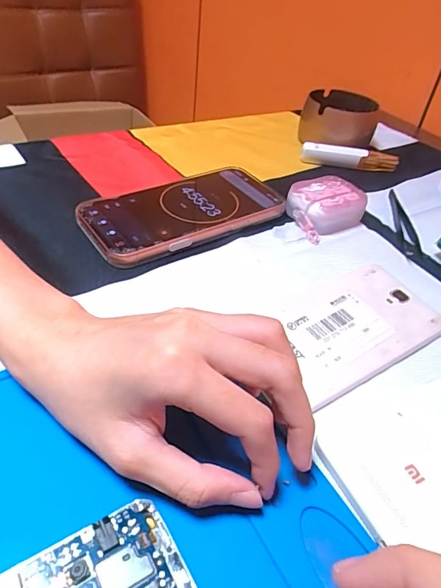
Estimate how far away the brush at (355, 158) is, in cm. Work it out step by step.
Edge pixels: (300, 151), (398, 164)
True span parallel to the image plane: about 10.7 cm
Span in pixels = sqrt((398 - 300)^2 + (164 - 151)^2) = 99 px
Focal length: about 430 px
Depth = focal length * true span / span in pixels = 430 * 10.7 / 99 = 46.5 cm
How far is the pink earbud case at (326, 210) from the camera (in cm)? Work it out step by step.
Edge pixels: (286, 208), (366, 208)
True span parallel to the image plane: about 7.0 cm
Span in pixels = 366 - 286 = 80 px
Depth = focal length * true span / span in pixels = 430 * 7.0 / 80 = 37.6 cm
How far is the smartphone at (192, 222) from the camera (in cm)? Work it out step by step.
Edge pixels: (89, 241), (281, 196)
True span parallel to the image plane: about 16.5 cm
Span in pixels = sqrt((281 - 89)^2 + (241 - 196)^2) = 197 px
Depth = focal length * true span / span in pixels = 430 * 16.5 / 197 = 36.0 cm
